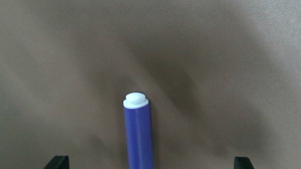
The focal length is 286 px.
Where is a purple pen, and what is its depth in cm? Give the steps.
Position in the image: (139, 163)
Edges: (128, 161), (152, 159)
Size in the image = √((152 − 128)² + (161 − 159)²) = 24 px
Real size ≈ 1.5 cm
Depth = focal length × real size ÷ size in the image = 286 × 1.5 ÷ 24 = 17.9 cm
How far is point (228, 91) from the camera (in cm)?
16.5
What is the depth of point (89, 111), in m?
0.183
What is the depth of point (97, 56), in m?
0.174
